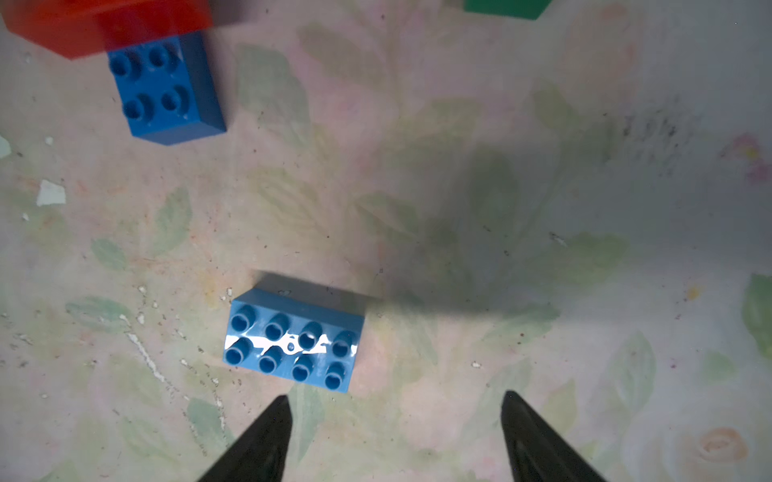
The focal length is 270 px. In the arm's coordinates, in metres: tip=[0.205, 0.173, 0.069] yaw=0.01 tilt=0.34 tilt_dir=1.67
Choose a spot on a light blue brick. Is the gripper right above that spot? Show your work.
Light blue brick: at (292, 340)
Going straight down, the gripper lands at: (394, 332)
Gap right in the picture ≈ -0.050 m
Gap up in the picture ≈ 0.003 m
Picture right, in the arm's axes = (cos(yaw), sin(yaw)) = (cos(0.01), sin(0.01)) = (1.000, 0.010)
Picture up, in the arm's axes = (-sin(yaw), cos(yaw)) = (-0.010, 1.000)
Move = gap right × picture right + gap up × picture up = -0.050 × (1.000, 0.010) + 0.003 × (-0.010, 1.000) = (-0.050, 0.003) m
New position = tip + move = (0.205, 0.173) + (-0.050, 0.003) = (0.155, 0.176) m
Length of the move = √((-0.050)² + 0.003²) = 0.050 m
Lined up (within 0.02 m)? 0.050 ≥ 0.02, so no
